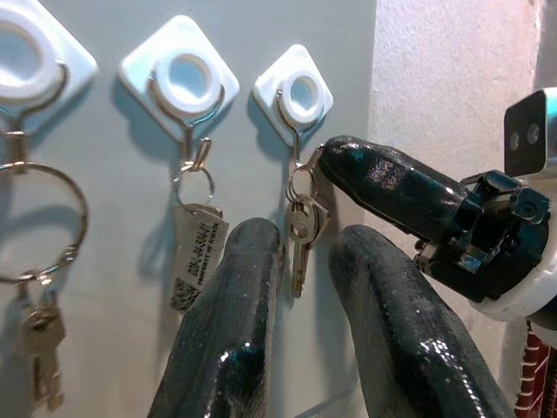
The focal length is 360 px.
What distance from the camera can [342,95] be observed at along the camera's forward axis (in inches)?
7.88

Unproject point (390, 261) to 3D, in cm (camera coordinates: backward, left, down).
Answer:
(-7.6, -2.3, 1.1)

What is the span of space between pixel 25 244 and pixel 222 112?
90 mm

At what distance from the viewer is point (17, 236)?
0.120 metres

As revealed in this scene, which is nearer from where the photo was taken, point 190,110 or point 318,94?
point 190,110

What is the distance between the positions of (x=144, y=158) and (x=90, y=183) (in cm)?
2.2

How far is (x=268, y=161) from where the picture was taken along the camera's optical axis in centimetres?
17.8

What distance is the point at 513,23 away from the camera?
320 millimetres

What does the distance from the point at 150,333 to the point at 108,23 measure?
123mm

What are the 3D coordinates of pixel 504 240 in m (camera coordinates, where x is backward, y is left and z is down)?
(-0.154, -0.097, 0.014)

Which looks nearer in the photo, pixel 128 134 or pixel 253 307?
pixel 253 307

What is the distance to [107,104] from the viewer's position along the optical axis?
0.131 metres

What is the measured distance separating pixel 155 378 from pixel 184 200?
8.1 cm

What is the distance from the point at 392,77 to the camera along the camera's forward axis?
232mm

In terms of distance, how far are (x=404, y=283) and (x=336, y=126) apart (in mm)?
144

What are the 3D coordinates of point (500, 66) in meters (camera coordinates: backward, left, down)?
(-0.318, -0.198, -0.128)

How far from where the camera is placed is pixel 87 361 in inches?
5.47

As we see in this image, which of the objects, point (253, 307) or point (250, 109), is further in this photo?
point (250, 109)

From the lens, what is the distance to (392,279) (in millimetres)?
72

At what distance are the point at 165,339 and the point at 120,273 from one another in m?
0.038

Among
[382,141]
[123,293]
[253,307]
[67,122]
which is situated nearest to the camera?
[253,307]

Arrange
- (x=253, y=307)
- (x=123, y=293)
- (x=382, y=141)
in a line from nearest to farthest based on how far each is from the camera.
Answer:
(x=253, y=307) < (x=123, y=293) < (x=382, y=141)

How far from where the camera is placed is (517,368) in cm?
41.8
